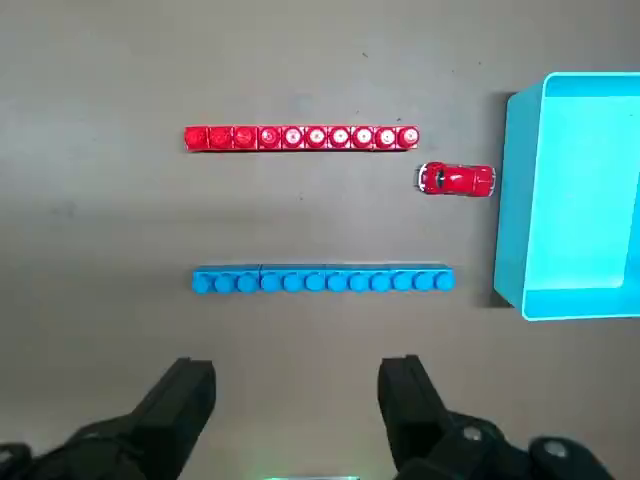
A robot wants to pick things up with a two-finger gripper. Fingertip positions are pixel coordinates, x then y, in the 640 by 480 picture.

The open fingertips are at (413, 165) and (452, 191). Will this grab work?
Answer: No

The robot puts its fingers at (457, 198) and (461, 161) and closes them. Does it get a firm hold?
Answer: Yes

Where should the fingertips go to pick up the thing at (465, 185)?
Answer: [[454, 199], [457, 158]]

